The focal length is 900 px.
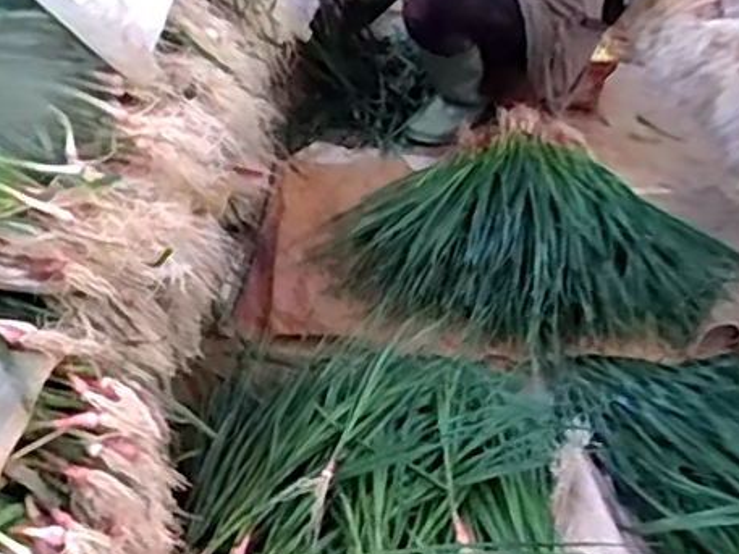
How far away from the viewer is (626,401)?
1214 millimetres

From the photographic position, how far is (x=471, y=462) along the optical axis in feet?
3.304

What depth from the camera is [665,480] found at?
110.4 cm

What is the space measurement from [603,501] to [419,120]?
1.028 metres

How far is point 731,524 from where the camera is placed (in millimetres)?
1009

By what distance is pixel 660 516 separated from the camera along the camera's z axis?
1056mm

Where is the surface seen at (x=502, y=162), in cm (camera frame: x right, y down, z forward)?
(23.7, -20.6, 161.2)

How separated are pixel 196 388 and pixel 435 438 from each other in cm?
44.2

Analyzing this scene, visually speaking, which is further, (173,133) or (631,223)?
(631,223)

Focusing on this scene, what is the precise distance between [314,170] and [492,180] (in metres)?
0.373

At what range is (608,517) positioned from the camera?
1.024m

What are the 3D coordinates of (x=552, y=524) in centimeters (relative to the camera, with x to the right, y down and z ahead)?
(20.6, 27.8, 101.3)

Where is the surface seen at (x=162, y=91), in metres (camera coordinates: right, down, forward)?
(-0.224, -0.202, 0.971)

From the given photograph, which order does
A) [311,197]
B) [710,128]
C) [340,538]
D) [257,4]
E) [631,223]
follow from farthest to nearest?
[710,128], [311,197], [631,223], [257,4], [340,538]

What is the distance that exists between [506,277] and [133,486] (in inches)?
29.08

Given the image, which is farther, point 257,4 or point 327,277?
point 327,277

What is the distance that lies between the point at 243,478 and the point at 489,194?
2.400 ft

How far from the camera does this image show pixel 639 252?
143.2 centimetres

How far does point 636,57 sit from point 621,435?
1.293 meters

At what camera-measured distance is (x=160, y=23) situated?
98.8 centimetres

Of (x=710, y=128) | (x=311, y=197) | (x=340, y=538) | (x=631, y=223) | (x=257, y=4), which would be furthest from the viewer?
(x=710, y=128)

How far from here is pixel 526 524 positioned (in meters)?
1.006

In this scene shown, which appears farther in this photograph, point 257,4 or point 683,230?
point 683,230
